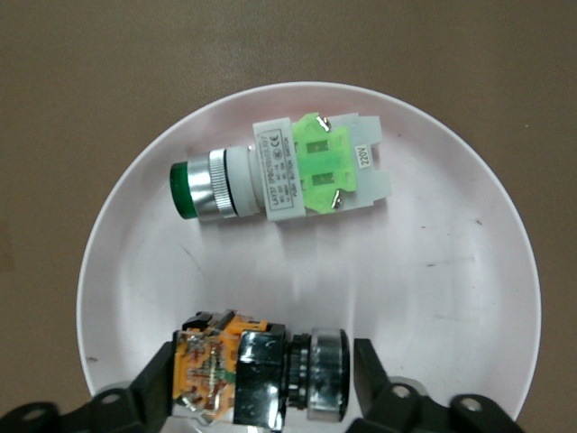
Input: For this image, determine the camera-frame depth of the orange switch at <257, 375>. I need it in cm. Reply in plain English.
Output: Measured from the camera, the orange switch at <257, 375> is 12.3cm away.
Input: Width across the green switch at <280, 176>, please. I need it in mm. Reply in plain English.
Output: A gripper closing on the green switch at <280, 176> needs an opening of about 37mm.
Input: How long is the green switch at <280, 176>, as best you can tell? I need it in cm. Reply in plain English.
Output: The true length of the green switch at <280, 176>, not its pixel size, is 7.7cm.
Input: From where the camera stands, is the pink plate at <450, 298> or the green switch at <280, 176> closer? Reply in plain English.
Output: Of the pink plate at <450, 298> and the green switch at <280, 176>, the lower depth value goes to the green switch.
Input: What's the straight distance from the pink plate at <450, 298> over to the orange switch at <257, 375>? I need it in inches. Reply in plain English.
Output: Taking depth into account, the pink plate at <450, 298> and the orange switch at <257, 375> are 3.6in apart.
